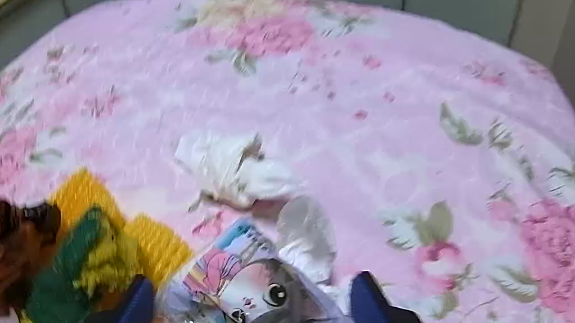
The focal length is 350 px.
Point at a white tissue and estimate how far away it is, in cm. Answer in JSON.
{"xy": [232, 168], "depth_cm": 17.9}
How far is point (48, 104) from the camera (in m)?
0.28
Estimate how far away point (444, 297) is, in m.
0.14
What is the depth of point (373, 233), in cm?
16.9
